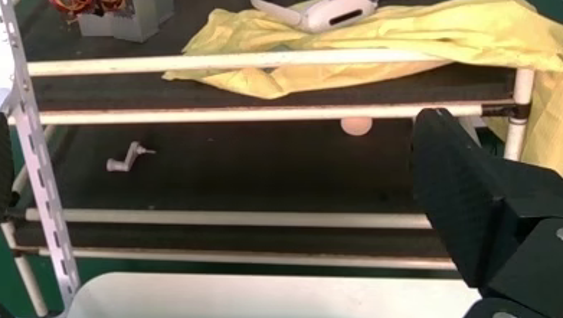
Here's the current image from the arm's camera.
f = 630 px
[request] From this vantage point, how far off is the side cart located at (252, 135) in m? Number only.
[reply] 1.62
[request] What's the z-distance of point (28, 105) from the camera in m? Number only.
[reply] 0.65
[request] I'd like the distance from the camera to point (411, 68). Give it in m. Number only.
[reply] 1.14
